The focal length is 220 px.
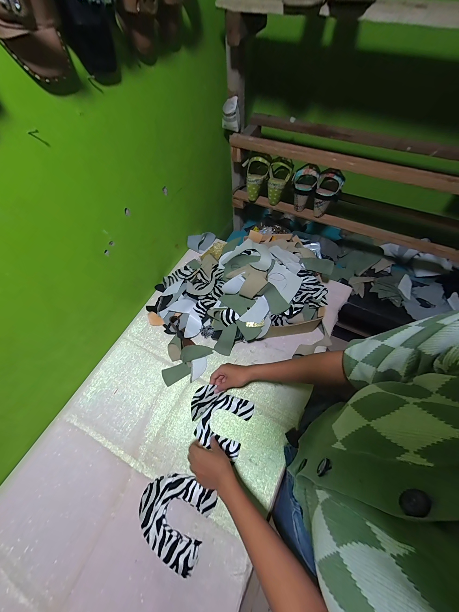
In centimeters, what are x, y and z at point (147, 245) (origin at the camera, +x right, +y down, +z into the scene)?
(-25.9, -19.1, 70.1)

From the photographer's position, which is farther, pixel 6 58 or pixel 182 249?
pixel 182 249

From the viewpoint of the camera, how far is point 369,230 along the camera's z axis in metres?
0.776

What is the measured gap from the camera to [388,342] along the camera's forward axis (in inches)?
12.48

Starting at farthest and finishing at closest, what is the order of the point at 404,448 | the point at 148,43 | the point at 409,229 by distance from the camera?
the point at 409,229 > the point at 148,43 > the point at 404,448

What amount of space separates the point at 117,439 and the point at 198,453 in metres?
0.243

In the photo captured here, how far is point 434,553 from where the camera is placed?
154mm

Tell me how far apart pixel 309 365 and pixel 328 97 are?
3.352 feet

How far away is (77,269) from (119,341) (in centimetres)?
29.9

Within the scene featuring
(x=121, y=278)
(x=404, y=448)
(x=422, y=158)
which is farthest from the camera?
(x=422, y=158)

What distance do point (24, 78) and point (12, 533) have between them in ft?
2.940

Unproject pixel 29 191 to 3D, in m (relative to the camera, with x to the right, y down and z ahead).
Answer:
(-0.337, -0.194, 0.372)

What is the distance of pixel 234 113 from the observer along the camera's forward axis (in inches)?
27.28

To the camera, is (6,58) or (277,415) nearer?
(6,58)

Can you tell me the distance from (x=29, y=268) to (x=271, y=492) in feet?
2.320

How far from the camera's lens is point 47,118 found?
13.85 inches

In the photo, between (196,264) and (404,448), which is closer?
(404,448)

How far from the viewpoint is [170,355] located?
27.23 inches

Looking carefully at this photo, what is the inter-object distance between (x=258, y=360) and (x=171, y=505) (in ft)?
1.333

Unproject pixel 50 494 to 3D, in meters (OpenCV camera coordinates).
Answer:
(-0.440, 0.461, 0.541)

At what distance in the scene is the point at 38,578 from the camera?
0.471 metres

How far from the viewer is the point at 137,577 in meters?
0.460

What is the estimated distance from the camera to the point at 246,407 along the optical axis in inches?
24.04
